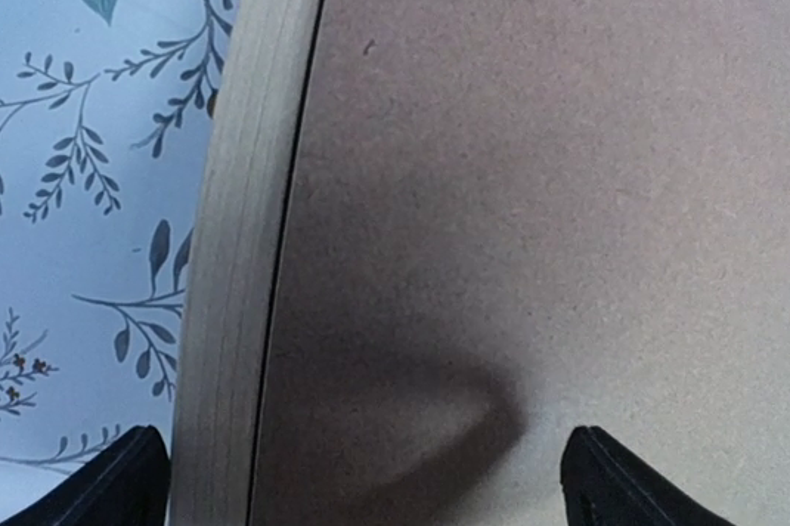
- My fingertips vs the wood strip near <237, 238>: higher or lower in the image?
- lower
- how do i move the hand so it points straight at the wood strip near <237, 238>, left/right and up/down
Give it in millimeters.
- 26 mm to the left / 38 mm up
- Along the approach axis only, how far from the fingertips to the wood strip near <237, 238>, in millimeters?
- 24 mm
